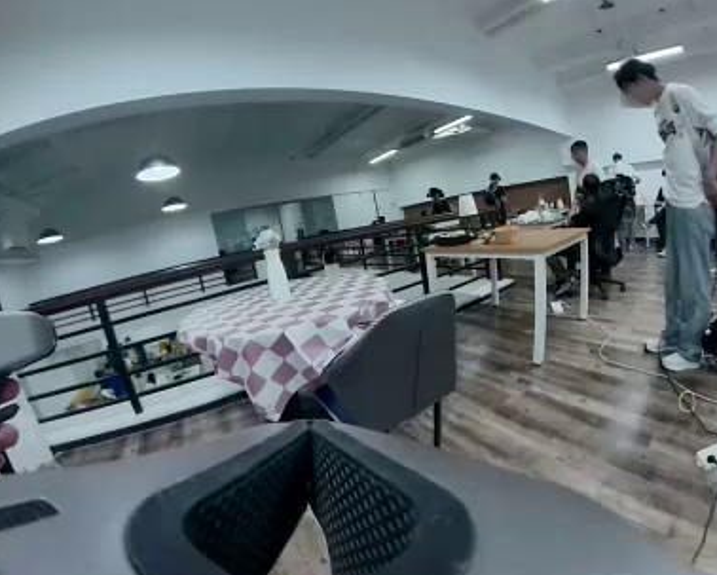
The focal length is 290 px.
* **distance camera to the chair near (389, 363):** 0.72 meters
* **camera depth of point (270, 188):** 5.58 meters
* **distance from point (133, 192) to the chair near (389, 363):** 6.09 meters
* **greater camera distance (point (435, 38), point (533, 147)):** point (533, 147)
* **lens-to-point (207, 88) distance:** 1.54 meters
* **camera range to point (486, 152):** 5.66 meters
